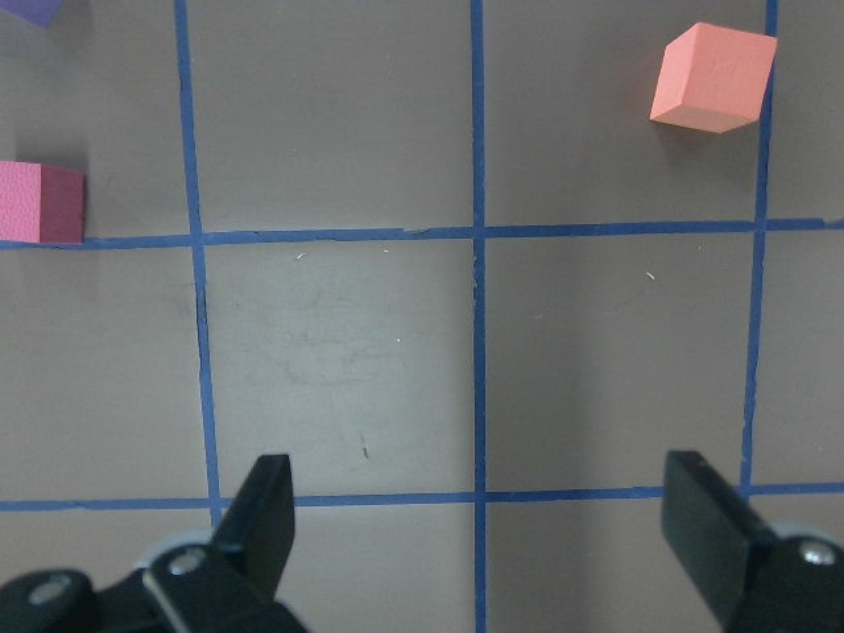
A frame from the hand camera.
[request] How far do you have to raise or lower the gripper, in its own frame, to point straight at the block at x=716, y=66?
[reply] It's 15.6 centimeters up in the gripper's frame.
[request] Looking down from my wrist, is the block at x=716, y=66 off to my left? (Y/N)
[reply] N
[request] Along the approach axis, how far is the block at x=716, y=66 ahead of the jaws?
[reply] Roughly 33.4 centimeters ahead of the tips.
